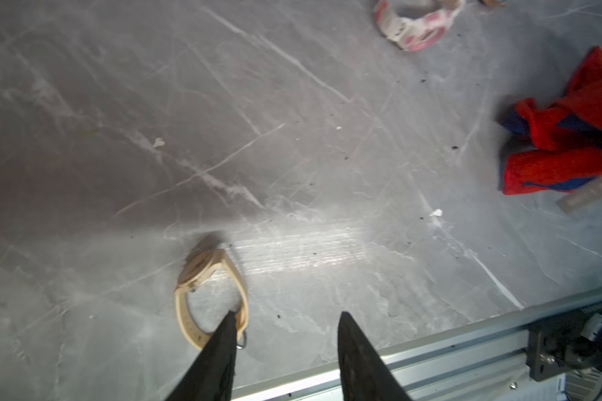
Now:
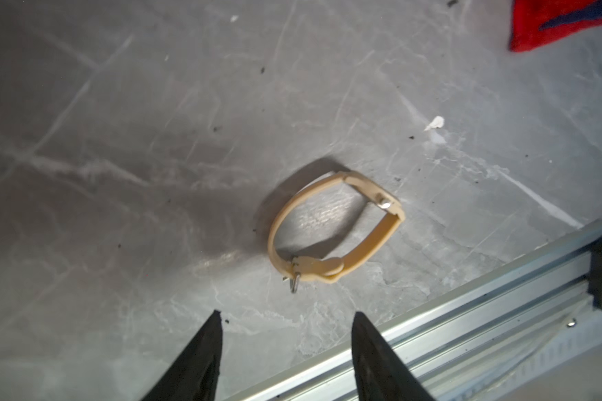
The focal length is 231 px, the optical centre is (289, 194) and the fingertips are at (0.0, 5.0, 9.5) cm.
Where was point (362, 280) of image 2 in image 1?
[374, 309]
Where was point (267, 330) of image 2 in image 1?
[303, 331]
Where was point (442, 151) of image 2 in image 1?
[438, 231]
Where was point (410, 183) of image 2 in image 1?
[416, 248]
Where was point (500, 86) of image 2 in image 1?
[477, 200]
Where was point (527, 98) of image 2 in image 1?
[491, 211]
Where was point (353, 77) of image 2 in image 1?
[394, 174]
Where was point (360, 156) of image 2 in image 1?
[389, 222]
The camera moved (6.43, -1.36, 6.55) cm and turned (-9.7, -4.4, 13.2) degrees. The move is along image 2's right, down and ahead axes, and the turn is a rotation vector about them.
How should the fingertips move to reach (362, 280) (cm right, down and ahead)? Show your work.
Match in image 1: (374, 309)
Lens distortion: small
Without the rotation = (374, 309) rotated by (9.7, 4.4, -13.2) degrees = (408, 244)
Disparity in x = 408 - 362 = 46 px
Pixels from centre = 408 - 289 = 119 px
Depth = (focal length · move right - pixels from centre · move ahead) / disparity = (231 · 6.43 - 119 · 6.55) / 46 = (1485.33 - 779.45) / 46 = 705.88 / 46 = 15.3 cm
Right of the camera ≈ 4.8 cm
Down from the camera ≈ 5.3 cm
From the fingertips = (right, down, depth) - fingertips = (4.8, 5.3, 15.3) - (0.0, 5.0, 9.5) = (4.8, 0.3, 5.8) cm
Would the fingertips close on that exact spot? no
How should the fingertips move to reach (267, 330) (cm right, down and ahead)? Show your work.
Match in image 1: (303, 331)
Lens distortion: small
Without the rotation = (303, 331) rotated by (9.7, 4.4, -13.2) degrees = (344, 276)
Disparity in x = 344 - 267 = 77 px
Pixels from centre = 344 - 289 = 55 px
Depth = (focal length · move right - pixels from centre · move ahead) / disparity = (231 · 6.43 - 55 · 6.55) / 77 = (1485.33 - 360.25) / 77 = 1125.08 / 77 = 14.6 cm
Right of the camera ≈ -1.4 cm
Down from the camera ≈ 8.0 cm
From the fingertips = (right, down, depth) - fingertips = (-1.4, 8.0, 14.6) - (0.0, 5.0, 9.5) = (-1.4, 3.0, 5.1) cm
Would the fingertips close on that exact spot? no
